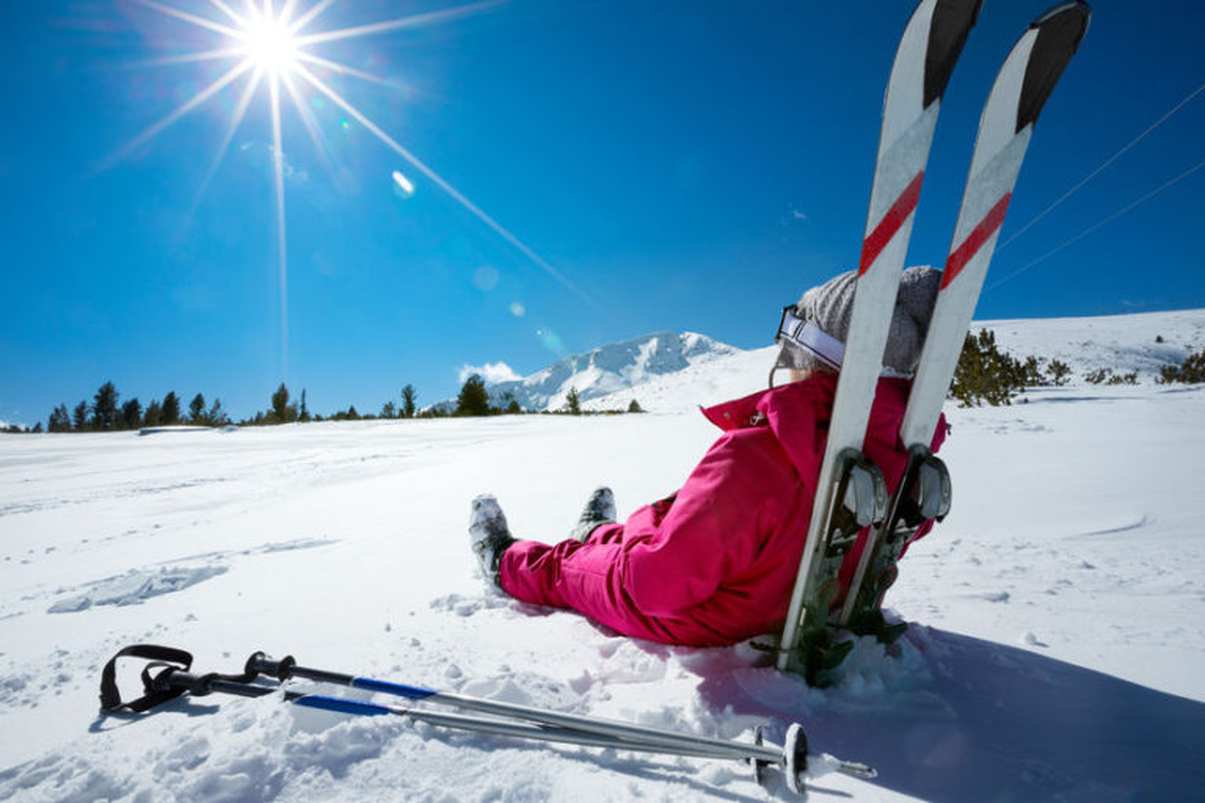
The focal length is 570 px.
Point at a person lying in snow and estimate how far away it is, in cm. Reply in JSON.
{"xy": [724, 499], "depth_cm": 102.8}
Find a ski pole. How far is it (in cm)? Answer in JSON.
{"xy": [496, 726], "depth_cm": 85.0}
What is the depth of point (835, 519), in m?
0.983
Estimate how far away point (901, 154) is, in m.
0.997
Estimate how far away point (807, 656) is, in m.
1.028
